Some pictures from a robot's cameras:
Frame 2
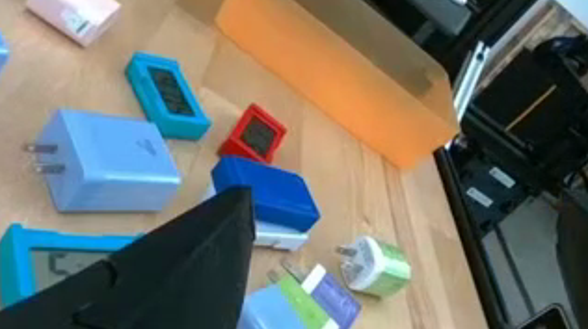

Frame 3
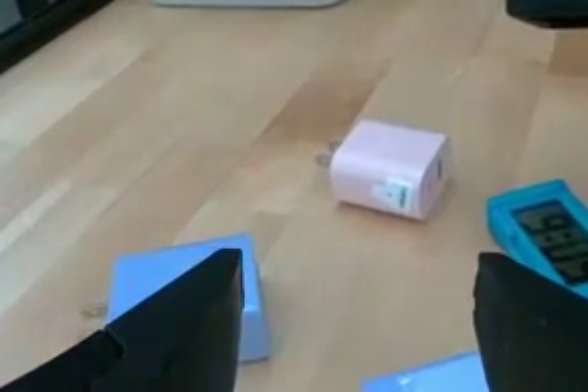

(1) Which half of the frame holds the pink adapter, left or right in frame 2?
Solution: Left
